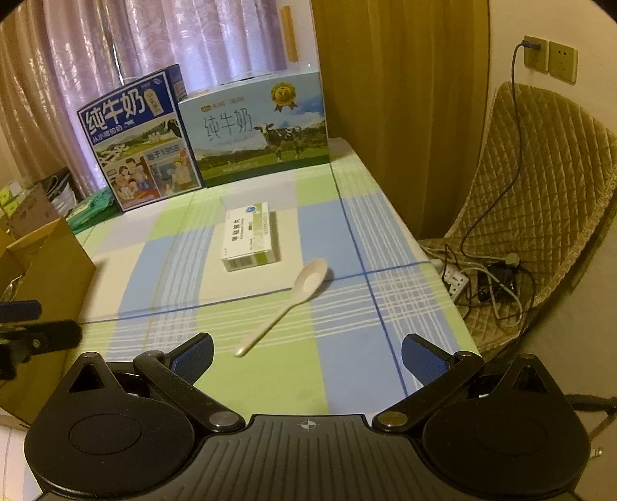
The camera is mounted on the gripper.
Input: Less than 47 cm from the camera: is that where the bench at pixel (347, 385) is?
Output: yes
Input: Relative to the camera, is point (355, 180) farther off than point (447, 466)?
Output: yes
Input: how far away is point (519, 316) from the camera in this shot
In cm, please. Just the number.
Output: 56.1
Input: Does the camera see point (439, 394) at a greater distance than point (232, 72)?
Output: no
